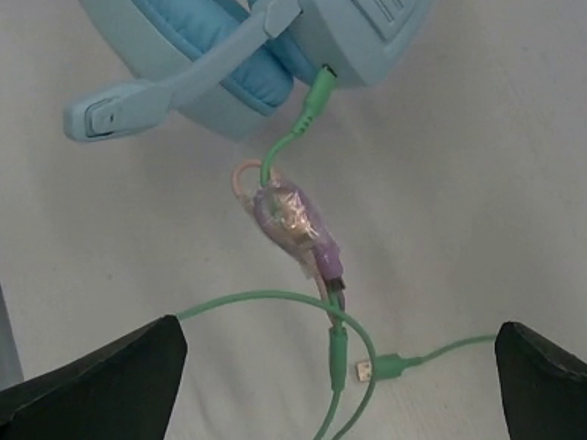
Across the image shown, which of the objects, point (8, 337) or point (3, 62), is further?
point (3, 62)

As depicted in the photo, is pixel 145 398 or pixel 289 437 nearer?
pixel 145 398

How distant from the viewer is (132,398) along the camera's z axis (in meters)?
0.121

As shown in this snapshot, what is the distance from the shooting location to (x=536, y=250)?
1.295 feet

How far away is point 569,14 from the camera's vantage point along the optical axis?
45.8cm

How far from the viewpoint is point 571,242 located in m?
0.395

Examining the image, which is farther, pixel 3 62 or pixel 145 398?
pixel 3 62

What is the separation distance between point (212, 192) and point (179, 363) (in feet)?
0.917

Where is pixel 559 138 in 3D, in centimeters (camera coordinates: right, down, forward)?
(19.6, -6.1, 42.2)

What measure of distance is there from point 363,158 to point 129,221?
0.169m

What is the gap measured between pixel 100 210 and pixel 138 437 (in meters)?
0.325

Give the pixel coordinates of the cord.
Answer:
[248,297]

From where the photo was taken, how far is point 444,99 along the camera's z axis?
0.440 meters

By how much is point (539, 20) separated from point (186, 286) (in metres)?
0.336

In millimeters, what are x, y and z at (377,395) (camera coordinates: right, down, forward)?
(54, 113, 370)

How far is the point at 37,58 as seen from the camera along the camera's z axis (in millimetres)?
475

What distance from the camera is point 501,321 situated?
380 mm

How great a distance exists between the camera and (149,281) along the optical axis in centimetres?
40.8
